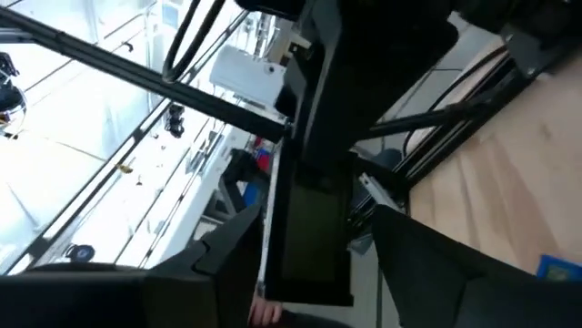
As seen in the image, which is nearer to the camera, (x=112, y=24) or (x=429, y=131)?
(x=429, y=131)

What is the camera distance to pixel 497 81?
0.46m

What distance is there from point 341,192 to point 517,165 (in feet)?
1.28

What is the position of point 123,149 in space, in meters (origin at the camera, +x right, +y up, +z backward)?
(-1.561, 0.145, -2.718)

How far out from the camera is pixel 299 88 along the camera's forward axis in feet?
0.52

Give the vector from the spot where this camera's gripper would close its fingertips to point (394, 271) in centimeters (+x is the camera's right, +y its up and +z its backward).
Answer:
(2.0, -1.3, 2.1)

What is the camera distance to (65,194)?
2.76 metres

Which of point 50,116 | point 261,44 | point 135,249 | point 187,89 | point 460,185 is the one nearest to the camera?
point 460,185

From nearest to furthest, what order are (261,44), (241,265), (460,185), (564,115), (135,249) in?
(241,265) → (564,115) → (460,185) → (135,249) → (261,44)

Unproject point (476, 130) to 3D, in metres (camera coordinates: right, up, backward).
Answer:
(0.313, 0.059, -0.494)

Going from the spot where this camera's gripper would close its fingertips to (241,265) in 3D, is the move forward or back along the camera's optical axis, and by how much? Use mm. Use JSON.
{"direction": "back", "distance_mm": 32}

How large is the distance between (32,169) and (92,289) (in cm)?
315.4

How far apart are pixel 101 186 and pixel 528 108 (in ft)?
9.60

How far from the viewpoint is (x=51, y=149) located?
2.52 meters

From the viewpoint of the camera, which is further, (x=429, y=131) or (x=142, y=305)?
(x=429, y=131)

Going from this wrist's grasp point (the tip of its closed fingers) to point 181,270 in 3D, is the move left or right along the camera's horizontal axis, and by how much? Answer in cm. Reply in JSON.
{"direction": "left", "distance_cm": 3.3}

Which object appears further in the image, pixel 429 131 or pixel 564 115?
pixel 429 131

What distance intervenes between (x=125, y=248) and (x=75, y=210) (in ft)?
6.26

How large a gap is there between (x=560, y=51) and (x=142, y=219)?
180.32 inches

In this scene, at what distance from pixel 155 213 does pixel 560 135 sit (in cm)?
456.6

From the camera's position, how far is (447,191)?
50.9 cm

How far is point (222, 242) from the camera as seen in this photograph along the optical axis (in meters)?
0.07

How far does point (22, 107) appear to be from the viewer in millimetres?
2075

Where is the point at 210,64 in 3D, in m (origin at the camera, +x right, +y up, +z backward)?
(-1.182, 1.475, -4.286)

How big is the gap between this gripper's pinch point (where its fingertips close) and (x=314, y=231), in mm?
11

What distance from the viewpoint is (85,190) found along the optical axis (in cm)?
245.3

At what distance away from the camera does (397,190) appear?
635 millimetres
